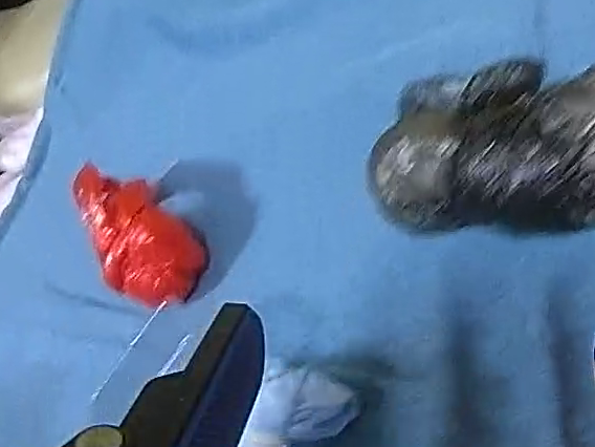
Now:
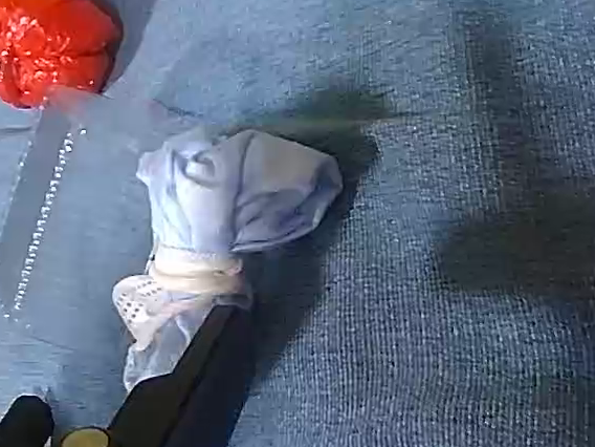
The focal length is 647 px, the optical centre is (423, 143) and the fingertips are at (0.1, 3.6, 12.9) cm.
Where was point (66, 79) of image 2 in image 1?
[164, 286]
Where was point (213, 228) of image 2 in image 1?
[277, 420]
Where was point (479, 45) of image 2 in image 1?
[455, 346]
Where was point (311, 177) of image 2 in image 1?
[342, 403]
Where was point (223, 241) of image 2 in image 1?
[281, 429]
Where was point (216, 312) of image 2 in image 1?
out of view
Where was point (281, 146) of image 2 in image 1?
[327, 381]
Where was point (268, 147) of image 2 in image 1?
[319, 380]
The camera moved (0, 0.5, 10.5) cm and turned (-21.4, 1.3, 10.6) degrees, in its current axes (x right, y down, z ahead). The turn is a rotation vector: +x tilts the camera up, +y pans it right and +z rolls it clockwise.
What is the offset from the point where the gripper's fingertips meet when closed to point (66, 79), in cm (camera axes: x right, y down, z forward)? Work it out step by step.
Match in image 1: (164, 286)
Lens distortion: too large to triangulate
Estimated depth ~ 23.2 cm
Right of the camera ~ -14.5 cm
Down from the camera ~ -2.6 cm
From the fingertips = (right, down, depth) - fingertips = (-14.5, -2.6, 23.2) - (0.1, 3.6, 12.9) = (-14.6, -6.2, 10.3) cm
Between the fingers? no
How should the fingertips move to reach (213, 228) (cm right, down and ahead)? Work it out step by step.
Match in image 1: (277, 420)
Lens distortion: significant, but it mostly cancels in the depth
With the camera's turn undone = (277, 420) rotated by (21.4, -1.3, -10.6) degrees = (303, 186)
Disparity in x = 303 - 213 = 90 px
Pixels from centre = 303 - 423 = -120 px
Depth = (focal length * move right - pixels from centre * move ahead) / disparity = (647 * 0 - (-120) * 10.5) / 90 = (0 - (-1260)) / 90 = 1260 / 90 = 14.0 cm
Right of the camera ~ -4.8 cm
Down from the camera ~ 1.9 cm
From the fingertips = (right, down, depth) - fingertips = (-4.8, 1.9, 14.0) - (0.1, 3.6, 12.9) = (-4.9, -1.7, 1.1) cm
Between the fingers? maybe
